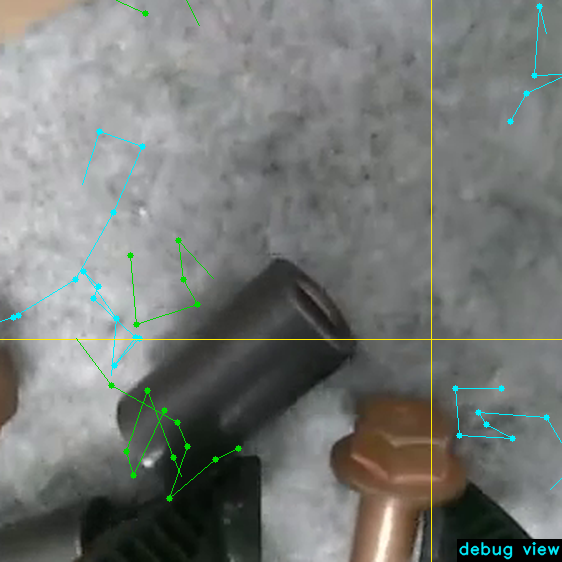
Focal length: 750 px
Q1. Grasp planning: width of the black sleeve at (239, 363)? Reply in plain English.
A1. Close to 0.018 metres.

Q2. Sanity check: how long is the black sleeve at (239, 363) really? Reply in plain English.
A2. Maybe 0.037 metres.

